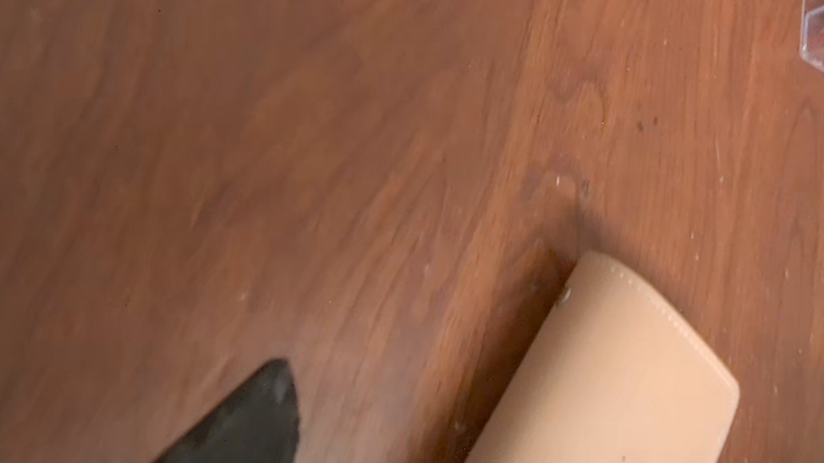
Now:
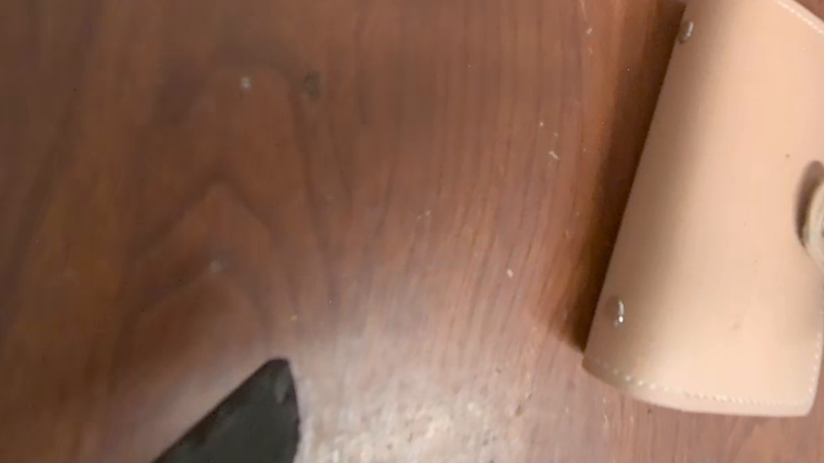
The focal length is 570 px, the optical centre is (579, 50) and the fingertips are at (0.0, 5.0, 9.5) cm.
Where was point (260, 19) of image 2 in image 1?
[568, 147]
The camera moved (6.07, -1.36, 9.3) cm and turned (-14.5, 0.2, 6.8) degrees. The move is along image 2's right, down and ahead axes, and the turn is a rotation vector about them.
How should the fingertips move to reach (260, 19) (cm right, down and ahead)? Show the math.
Same point in image 1: (568, 147)
Lens distortion: small
Without the rotation = (568, 147) rotated by (14.5, -0.2, -6.8) degrees = (569, 3)
Disparity in x = 569 − 260 = 309 px
Pixels from centre = 569 − 579 = -10 px
Depth = (focal length × move right − pixels from centre × move ahead) / disparity = (570 × 6.07 − (-10) × 9.3) / 309 = (3459.9 − (-93)) / 309 = 3552.9 / 309 = 11.5 cm
Right of the camera = (x − centre x) × depth / focal length = (260 − 579) × 11.5 / 570 = -6.4 cm
Down from the camera = (y − centre y) × depth / focal length = (19 − 50) × 11.5 / 570 = -0.6 cm
From the fingertips = (right, down, depth) − fingertips = (-6.4, -0.6, 11.5) − (0.0, 5.0, 9.5) = (-6.4, -5.6, 2.0) cm
Would closing now pinch that exact spot? no
